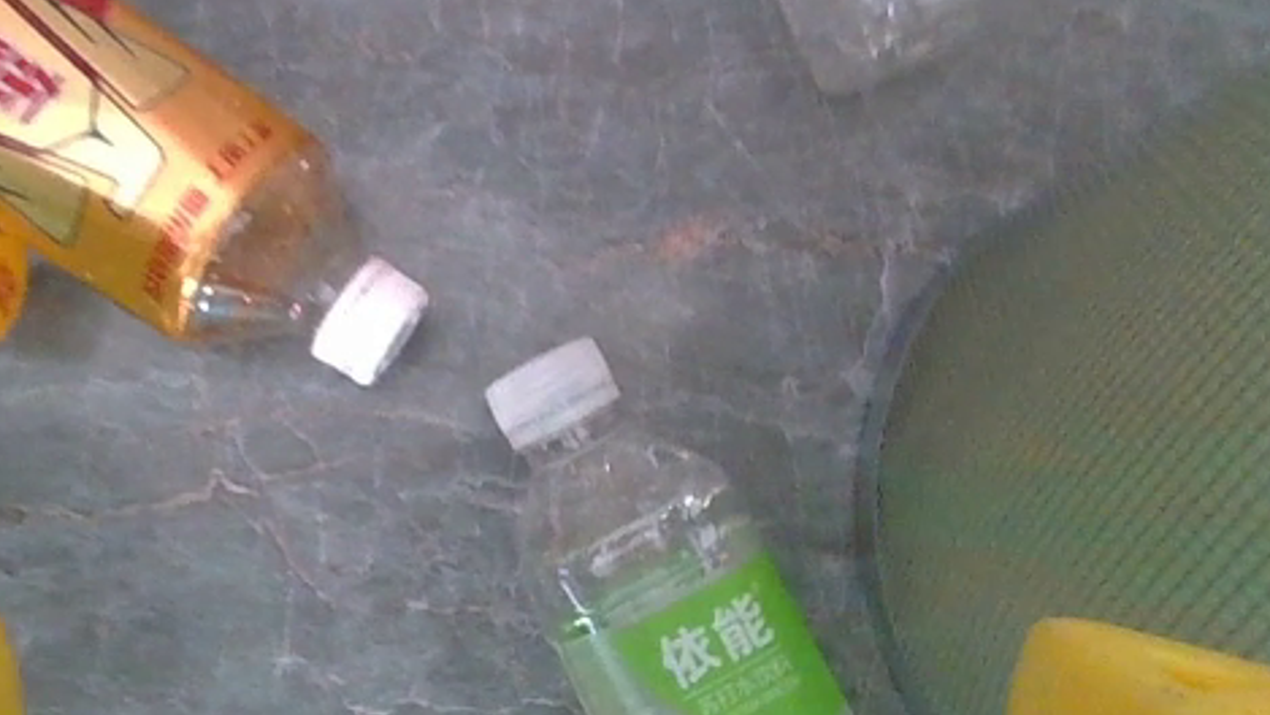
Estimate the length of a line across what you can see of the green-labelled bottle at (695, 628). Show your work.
True size ≈ 5.5 cm
Edge pixels: (575, 690), (783, 583)
Size in pixels = sqrt((783 - 575)^2 + (690 - 583)^2) = 234 px
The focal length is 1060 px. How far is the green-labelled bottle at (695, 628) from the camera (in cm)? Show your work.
Depth = focal length * true size / size in pixels = 1060 * 5.5 / 234 = 24.9 cm
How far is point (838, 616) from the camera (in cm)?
29.9
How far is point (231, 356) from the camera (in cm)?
30.6
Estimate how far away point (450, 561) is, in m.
0.298
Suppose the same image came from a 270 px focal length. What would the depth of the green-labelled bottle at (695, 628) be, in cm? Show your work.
Depth = focal length * true size / size in pixels = 270 * 5.5 / 234 = 6.3 cm
